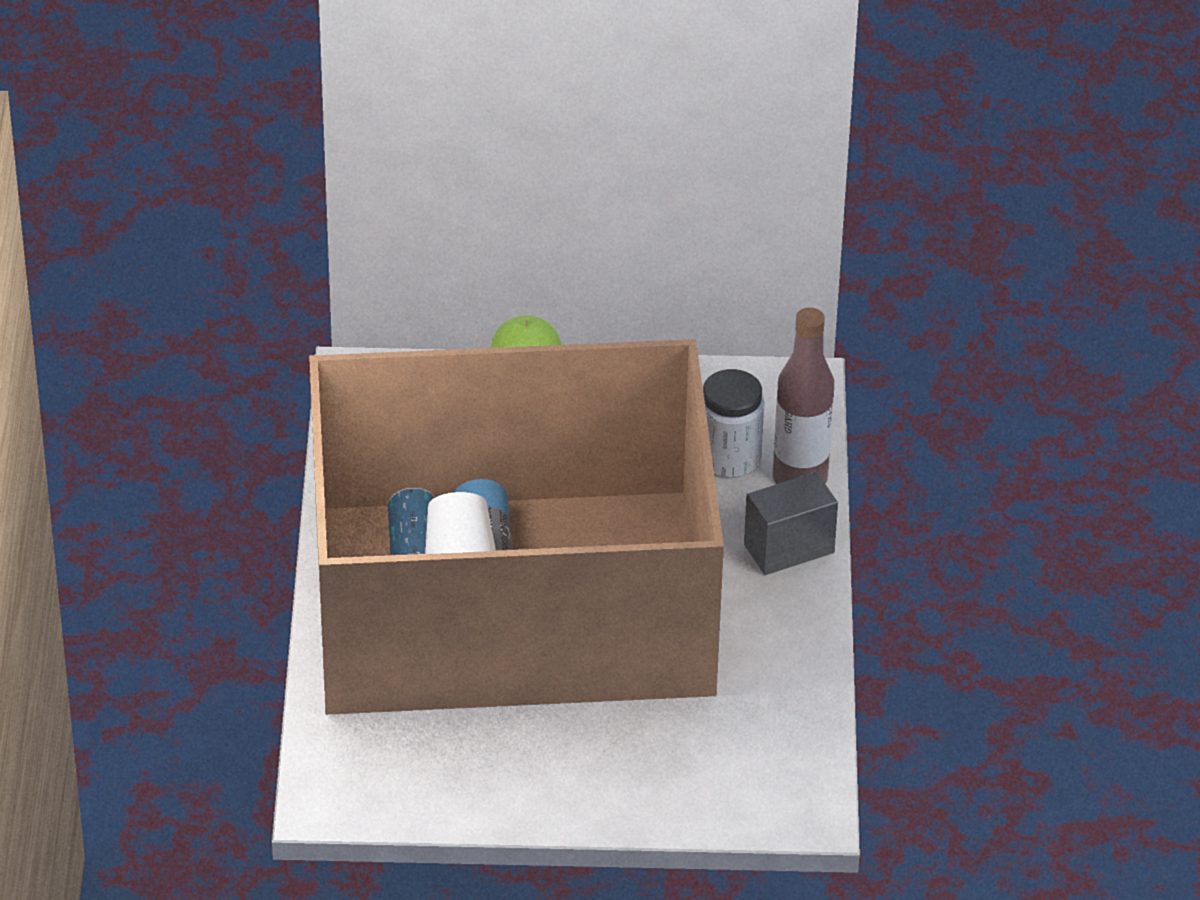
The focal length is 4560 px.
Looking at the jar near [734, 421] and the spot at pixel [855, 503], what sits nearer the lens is the jar near [734, 421].
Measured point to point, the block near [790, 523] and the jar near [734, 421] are 14 cm apart.
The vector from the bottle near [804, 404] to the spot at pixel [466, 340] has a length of 78 cm.
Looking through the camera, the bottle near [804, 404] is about 478 cm away.
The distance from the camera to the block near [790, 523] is 475 cm.
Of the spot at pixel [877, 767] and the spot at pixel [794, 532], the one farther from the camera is the spot at pixel [877, 767].
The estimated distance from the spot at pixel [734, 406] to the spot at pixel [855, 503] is 133 cm.
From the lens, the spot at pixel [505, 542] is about 474 cm away.
